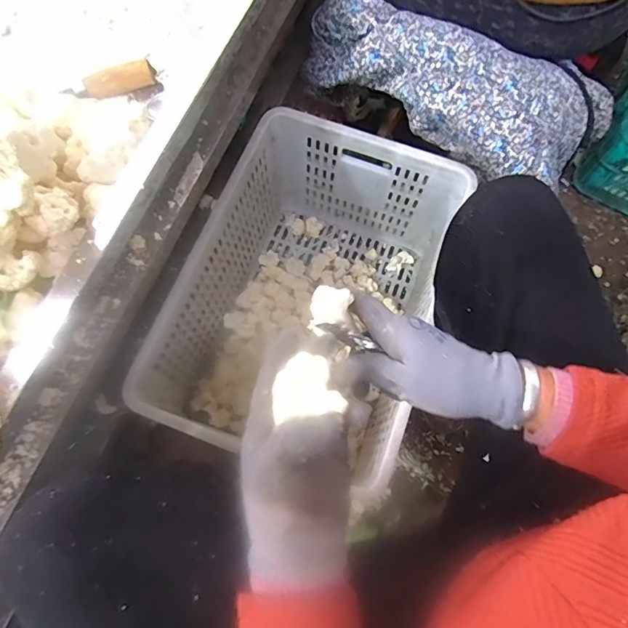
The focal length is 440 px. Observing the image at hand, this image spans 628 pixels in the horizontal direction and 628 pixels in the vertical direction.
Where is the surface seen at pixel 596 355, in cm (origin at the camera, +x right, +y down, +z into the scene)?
(24.0, 3.5, 37.5)

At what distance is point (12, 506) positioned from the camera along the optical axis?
1.349 feet

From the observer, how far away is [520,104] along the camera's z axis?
568 mm

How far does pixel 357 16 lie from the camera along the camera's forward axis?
64.3cm

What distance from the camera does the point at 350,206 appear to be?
868 mm

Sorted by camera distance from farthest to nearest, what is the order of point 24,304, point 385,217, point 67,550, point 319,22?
point 385,217 → point 319,22 → point 24,304 → point 67,550

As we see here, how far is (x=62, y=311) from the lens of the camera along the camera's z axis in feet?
1.329

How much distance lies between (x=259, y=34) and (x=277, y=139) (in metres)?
0.165

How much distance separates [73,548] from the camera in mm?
298

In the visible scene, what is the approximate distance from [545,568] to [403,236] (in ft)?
2.460

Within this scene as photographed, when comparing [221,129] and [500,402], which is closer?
[500,402]

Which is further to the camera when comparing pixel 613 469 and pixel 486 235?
pixel 486 235

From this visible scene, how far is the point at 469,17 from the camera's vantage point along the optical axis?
607mm

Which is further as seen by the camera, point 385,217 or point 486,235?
point 385,217

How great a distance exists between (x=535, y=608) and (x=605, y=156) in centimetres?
97.3

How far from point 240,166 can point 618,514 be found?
0.639 m

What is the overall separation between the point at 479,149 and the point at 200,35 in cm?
41.7

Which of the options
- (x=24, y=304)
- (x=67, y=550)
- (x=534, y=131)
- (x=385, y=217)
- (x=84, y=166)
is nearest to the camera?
(x=67, y=550)

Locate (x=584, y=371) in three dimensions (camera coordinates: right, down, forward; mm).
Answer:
(197, 42, 321)

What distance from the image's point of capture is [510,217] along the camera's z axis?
0.416m

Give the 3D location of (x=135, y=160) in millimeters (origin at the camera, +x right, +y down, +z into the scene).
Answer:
(-197, -169, 488)

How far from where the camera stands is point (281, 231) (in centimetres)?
93.6

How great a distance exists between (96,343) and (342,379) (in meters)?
0.289
